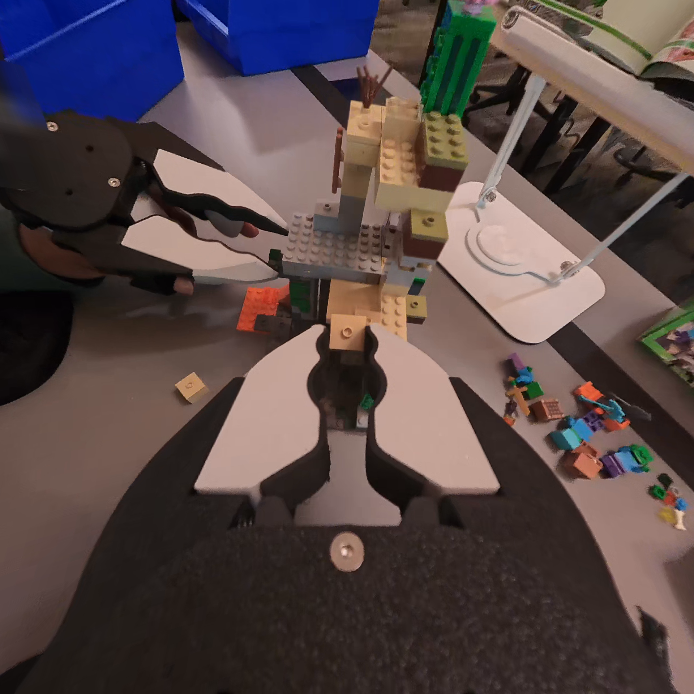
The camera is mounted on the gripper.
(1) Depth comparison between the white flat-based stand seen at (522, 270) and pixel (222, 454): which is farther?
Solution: the white flat-based stand seen at (522, 270)
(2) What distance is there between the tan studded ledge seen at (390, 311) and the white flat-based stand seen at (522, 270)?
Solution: 24.4 centimeters
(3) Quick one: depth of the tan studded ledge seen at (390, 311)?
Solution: 17.7 centimeters
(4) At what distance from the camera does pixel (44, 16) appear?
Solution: 42.0 centimeters
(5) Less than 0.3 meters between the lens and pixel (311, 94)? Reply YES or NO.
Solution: NO
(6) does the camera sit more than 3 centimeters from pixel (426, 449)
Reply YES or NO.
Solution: YES
